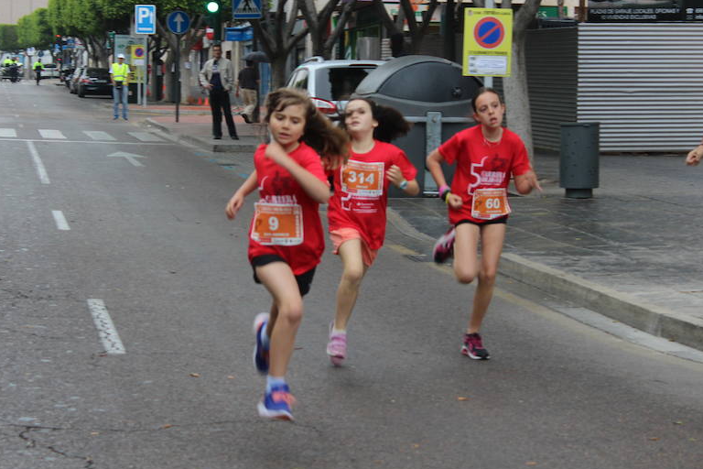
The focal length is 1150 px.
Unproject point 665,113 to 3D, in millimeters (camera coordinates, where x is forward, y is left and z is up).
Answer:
(21203, -5761, 2230)

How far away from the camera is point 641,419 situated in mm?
5466

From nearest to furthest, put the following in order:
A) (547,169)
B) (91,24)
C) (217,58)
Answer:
1. (547,169)
2. (217,58)
3. (91,24)

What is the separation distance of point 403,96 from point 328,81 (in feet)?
12.1

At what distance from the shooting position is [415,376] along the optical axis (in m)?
6.21

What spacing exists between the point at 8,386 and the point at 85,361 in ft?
2.07

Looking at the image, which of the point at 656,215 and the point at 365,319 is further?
the point at 656,215

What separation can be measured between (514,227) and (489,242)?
4.98 meters

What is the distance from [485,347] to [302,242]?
217 cm

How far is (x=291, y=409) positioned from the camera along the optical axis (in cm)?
515

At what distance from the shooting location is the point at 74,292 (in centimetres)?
821

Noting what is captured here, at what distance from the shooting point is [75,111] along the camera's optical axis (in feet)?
126

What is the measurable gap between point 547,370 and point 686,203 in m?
7.51

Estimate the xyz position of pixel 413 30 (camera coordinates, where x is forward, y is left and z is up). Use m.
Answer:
(21.59, -1.16, 3.83)

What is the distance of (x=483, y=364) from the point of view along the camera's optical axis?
658 centimetres

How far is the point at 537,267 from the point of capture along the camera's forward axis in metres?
9.22

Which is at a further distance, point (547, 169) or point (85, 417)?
point (547, 169)

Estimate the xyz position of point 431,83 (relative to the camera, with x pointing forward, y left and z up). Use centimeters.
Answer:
(1416, -99, 186)

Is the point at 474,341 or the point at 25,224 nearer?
the point at 474,341

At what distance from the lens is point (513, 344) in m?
7.13

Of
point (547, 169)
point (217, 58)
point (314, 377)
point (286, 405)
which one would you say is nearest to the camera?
point (286, 405)

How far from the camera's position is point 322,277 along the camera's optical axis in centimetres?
933

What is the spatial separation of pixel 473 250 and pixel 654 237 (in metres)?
4.67
